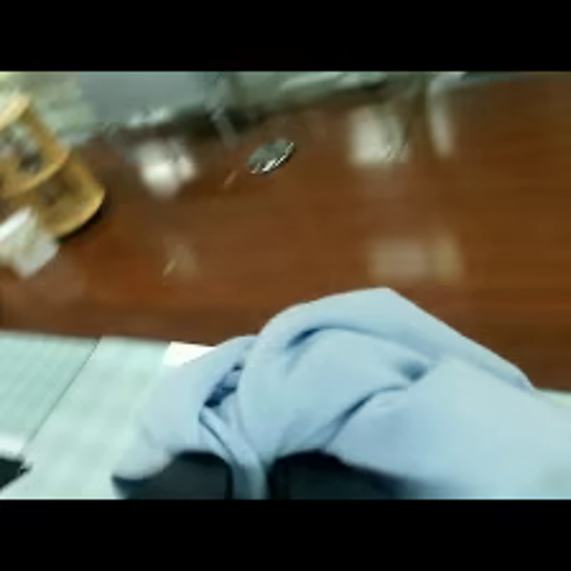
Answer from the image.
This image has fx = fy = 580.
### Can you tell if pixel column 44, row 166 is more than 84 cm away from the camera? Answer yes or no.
Yes

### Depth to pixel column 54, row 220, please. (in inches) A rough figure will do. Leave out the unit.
48

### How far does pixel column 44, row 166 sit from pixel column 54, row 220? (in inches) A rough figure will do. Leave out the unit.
5

